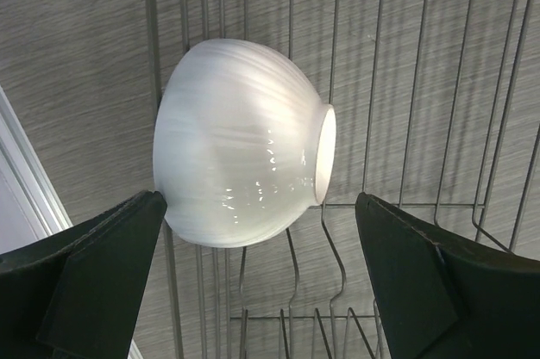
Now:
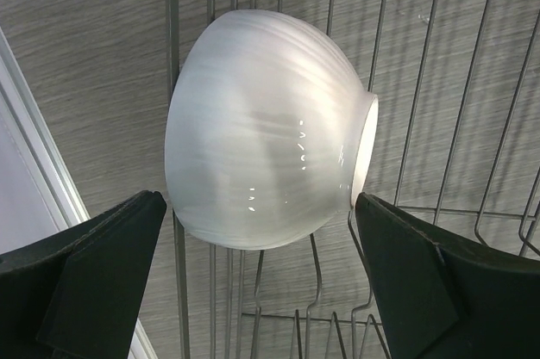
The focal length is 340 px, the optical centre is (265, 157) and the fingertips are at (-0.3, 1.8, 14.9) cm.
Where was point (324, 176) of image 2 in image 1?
[291, 176]
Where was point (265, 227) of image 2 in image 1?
[244, 223]
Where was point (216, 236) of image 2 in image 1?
[202, 234]
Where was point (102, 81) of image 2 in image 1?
[86, 107]
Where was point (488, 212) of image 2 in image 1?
[445, 204]
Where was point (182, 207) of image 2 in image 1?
[171, 210]
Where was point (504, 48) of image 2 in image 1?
[443, 60]
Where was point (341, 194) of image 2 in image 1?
[306, 191]
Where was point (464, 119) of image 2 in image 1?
[415, 123]
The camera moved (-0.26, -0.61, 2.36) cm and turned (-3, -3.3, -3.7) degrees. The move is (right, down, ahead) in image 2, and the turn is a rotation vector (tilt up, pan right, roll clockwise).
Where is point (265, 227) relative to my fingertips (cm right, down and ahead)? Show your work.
Same point in image 1: (244, 223)
Lens distortion: small
Without the rotation = (244, 223) rotated by (3, 3.3, 3.7) degrees = (260, 204)
Parallax in y = 204 - 227 = -23 px
Pixels from centre = 204 - 157 = 47 px
Depth = (focal length × move down - pixels from centre × move ahead) / parallax = (340 × (-0.61) - 47 × 2.36) / (-23) = (-207.4 - 110.92) / (-23) = -318.32 / (-23) = 13.8 cm
Right of the camera = (x - centre x) × depth / focal length = (265 - 265) × 13.8 / 340 = 0.0 cm
Down from the camera = (y - centre y) × depth / focal length = (227 - 157) × 13.8 / 340 = 2.8 cm
From the fingertips = (right, down, depth) - fingertips = (0.0, 2.8, 13.8) - (-0.3, 1.8, 14.9) = (0.3, 1.0, -1.1) cm
Would closing now pinch that exact spot? yes
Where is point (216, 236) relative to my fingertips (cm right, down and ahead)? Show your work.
Same point in image 1: (202, 234)
Lens distortion: small
Without the rotation = (202, 234) rotated by (3, 3.3, 3.7) degrees = (218, 211)
Parallax in y = 211 - 236 = -25 px
Pixels from centre = 211 - 157 = 54 px
Depth = (focal length × move down - pixels from centre × move ahead) / parallax = (340 × (-0.61) - 54 × 2.36) / (-25) = (-207.4 - 127.44) / (-25) = -334.84 / (-25) = 13.4 cm
Right of the camera = (x - centre x) × depth / focal length = (216 - 265) × 13.4 / 340 = -1.9 cm
Down from the camera = (y - centre y) × depth / focal length = (236 - 157) × 13.4 / 340 = 3.1 cm
From the fingertips = (right, down, depth) - fingertips = (-1.9, 3.1, 13.4) - (-0.3, 1.8, 14.9) = (-1.6, 1.3, -1.5) cm
Would closing now pinch that exact spot? yes
